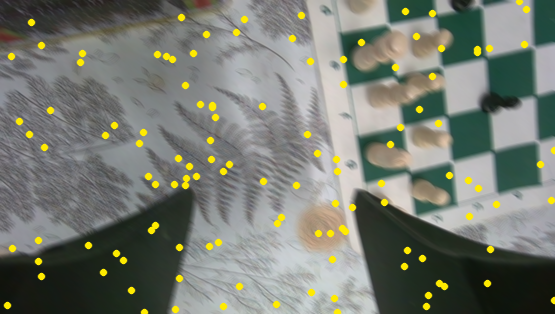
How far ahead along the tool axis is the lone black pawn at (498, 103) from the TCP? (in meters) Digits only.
0.086
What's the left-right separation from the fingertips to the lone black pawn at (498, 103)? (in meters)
right by 0.167
